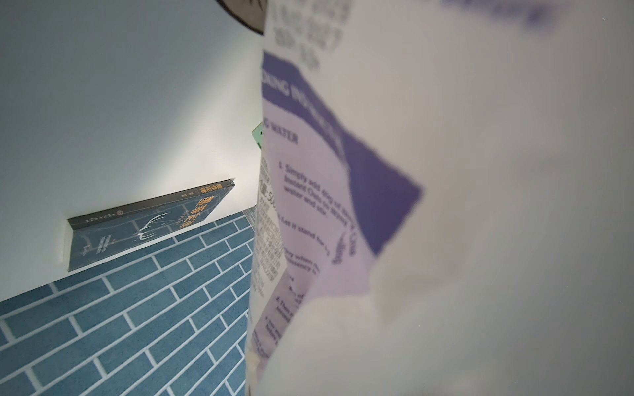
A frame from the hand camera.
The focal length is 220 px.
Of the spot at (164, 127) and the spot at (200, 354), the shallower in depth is the spot at (164, 127).
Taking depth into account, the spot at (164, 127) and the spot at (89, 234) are seventeen centimetres apart.
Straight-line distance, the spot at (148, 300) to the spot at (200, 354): sixteen centimetres.
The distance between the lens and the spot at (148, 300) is forty-nine centimetres.
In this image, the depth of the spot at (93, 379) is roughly thirty-nine centimetres.
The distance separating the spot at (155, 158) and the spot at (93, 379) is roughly forty-two centimetres.
